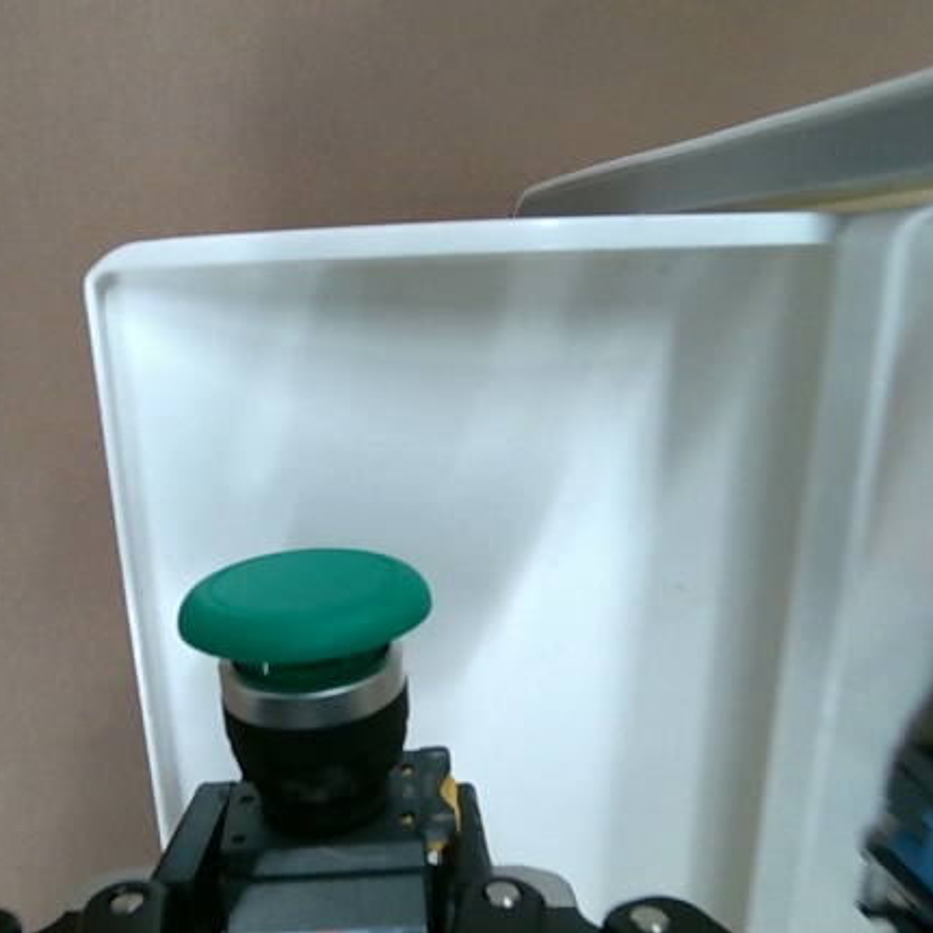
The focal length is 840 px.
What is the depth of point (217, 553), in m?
0.194
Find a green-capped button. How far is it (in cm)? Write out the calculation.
Position in the image: (310, 605)
Endpoints: (177, 619), (429, 594)
Span in pixels = √((429 - 177)² + (619 - 594)²) = 253 px
True span ≈ 4.0 cm
Distance from the camera = focal length · true span / span in pixels = 840 · 4.0 / 253 = 13.3 cm
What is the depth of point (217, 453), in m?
0.165
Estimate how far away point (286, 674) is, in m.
0.127
